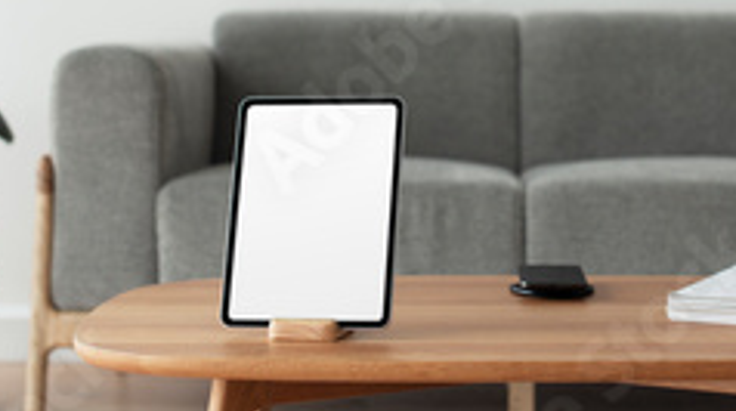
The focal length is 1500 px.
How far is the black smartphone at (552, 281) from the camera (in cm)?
163.1
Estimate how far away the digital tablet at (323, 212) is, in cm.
141.8
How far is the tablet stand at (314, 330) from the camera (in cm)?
135.9
